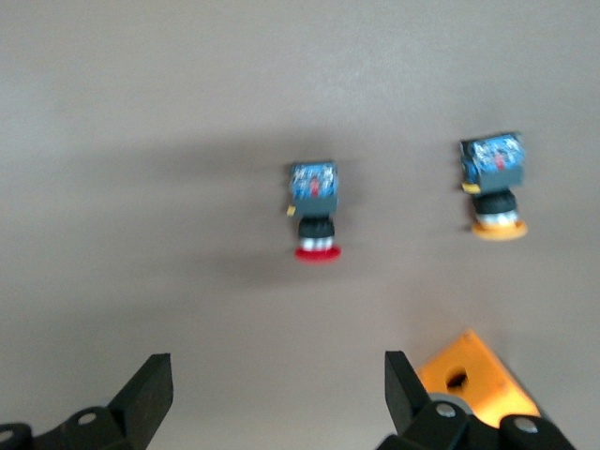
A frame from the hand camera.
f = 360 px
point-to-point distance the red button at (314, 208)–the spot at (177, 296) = 6.0 inches
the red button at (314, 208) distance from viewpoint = 10.9 inches
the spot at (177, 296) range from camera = 12.9 inches
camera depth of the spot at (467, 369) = 12.1 inches
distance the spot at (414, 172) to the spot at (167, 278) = 9.1 inches
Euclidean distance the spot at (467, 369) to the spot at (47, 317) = 15.1 inches
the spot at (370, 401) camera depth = 14.2 inches
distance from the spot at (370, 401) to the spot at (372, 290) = 4.9 inches
